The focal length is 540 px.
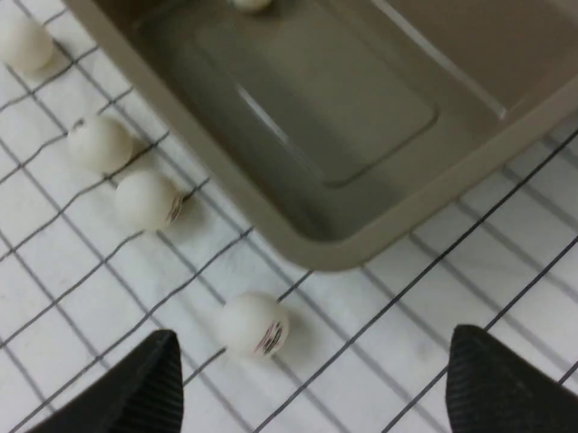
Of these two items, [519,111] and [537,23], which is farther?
[519,111]

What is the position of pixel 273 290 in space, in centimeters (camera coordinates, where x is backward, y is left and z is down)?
(-33.9, 1.0, 4.6)

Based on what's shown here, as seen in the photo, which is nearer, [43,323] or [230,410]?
[230,410]

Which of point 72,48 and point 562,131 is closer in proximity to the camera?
point 562,131

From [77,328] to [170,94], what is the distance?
0.157 metres

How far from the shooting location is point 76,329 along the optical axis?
0.338m

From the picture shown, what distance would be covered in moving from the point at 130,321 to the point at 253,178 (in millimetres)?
120

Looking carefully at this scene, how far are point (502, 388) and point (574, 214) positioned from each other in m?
0.295

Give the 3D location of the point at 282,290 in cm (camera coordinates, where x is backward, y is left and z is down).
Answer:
(-33.8, 0.4, 4.6)

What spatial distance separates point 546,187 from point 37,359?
0.337 m

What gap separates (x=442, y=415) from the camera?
1.003ft

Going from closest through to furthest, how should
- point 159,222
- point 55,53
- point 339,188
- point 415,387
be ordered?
point 415,387, point 159,222, point 339,188, point 55,53

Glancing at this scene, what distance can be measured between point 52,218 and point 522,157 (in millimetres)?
314

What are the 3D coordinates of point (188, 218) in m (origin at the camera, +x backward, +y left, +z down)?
(-0.360, 0.066, 0.001)

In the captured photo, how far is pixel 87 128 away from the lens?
0.345 meters

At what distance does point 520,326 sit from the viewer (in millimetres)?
321

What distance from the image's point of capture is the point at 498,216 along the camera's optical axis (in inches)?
13.67

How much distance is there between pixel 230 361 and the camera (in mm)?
324

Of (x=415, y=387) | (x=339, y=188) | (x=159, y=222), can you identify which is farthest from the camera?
(x=339, y=188)

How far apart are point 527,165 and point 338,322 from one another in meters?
0.163

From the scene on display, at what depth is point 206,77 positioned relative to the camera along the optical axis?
0.397 m

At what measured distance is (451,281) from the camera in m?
0.334

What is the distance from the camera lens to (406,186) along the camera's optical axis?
0.357m
